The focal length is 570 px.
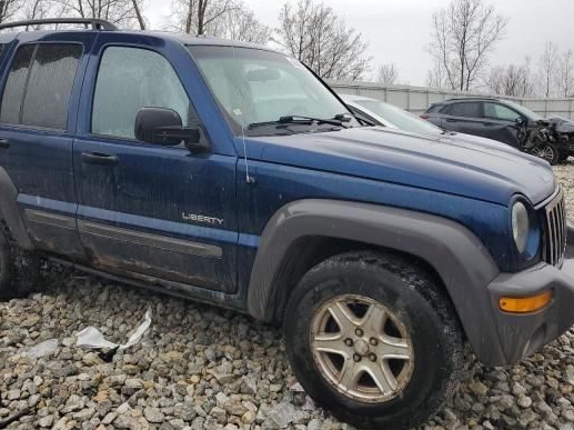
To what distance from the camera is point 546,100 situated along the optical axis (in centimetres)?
3243

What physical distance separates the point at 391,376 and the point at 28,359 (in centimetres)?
212

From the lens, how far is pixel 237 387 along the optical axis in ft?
10.1

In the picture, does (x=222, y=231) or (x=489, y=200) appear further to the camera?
(x=222, y=231)

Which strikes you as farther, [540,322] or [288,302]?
[288,302]

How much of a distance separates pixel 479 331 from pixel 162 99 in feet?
6.58

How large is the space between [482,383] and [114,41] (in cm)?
284

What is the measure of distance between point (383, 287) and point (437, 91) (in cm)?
2326

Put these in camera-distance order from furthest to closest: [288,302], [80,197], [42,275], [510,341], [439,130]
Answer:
[439,130], [42,275], [80,197], [288,302], [510,341]

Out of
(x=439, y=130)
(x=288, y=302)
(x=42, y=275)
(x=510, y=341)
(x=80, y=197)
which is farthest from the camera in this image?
(x=439, y=130)

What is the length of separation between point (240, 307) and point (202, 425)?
0.61m

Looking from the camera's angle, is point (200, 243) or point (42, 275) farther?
point (42, 275)

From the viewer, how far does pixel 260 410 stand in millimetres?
2873

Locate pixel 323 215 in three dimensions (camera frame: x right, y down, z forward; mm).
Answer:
(163, 0, 2569)

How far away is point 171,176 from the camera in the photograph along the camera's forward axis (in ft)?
9.88

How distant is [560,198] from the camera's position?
9.93 feet

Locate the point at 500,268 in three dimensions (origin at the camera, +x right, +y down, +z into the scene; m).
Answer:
(0.88, 0.22, 2.39)

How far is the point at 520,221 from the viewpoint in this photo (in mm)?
2462

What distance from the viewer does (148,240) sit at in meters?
3.16

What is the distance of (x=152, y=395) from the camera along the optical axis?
2.97 meters

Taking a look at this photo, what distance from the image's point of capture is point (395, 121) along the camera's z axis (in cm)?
682

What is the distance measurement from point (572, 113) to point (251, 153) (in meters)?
34.5

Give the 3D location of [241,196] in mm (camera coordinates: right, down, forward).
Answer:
(-226, -93, 2835)
